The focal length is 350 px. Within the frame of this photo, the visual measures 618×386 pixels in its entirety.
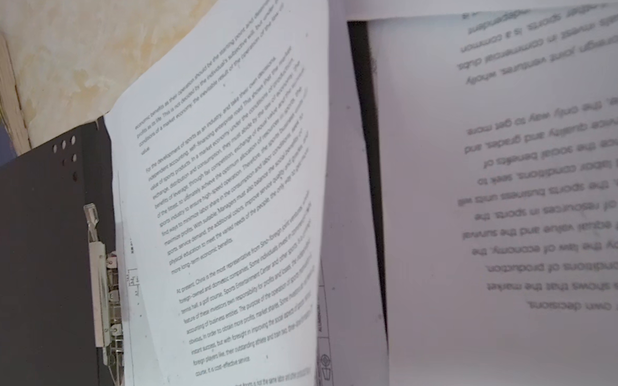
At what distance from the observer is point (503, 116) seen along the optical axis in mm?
138

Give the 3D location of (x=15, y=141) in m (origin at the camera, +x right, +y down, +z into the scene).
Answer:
(-0.301, -0.048, 0.370)

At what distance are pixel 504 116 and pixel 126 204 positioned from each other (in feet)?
0.81

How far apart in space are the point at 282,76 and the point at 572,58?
123 millimetres

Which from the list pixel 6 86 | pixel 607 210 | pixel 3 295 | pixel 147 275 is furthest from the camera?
pixel 6 86

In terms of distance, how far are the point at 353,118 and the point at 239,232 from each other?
8.3 cm

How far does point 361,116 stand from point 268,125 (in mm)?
52

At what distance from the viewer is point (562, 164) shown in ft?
0.41

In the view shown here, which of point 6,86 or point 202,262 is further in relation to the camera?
point 6,86

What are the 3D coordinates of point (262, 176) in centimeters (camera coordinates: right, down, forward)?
(-2.5, -0.7, 19.1)

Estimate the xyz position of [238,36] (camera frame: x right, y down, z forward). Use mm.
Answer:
(-40, -82, 215)

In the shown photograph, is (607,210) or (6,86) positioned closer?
(607,210)

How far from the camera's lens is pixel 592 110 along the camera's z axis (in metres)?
0.12

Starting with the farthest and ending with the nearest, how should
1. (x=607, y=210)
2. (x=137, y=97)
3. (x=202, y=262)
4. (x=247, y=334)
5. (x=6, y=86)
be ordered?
(x=6, y=86) > (x=137, y=97) > (x=202, y=262) > (x=247, y=334) > (x=607, y=210)

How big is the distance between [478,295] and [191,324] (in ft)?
0.54

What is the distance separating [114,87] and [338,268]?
9.56 inches

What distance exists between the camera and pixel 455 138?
0.15 metres

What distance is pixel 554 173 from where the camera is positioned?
0.13 m

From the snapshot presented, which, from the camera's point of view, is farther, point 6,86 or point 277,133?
point 6,86

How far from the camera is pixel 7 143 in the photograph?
14.85 inches

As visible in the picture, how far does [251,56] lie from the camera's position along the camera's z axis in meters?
0.21

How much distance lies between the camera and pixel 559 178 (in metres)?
0.13

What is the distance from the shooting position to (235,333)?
0.19 metres
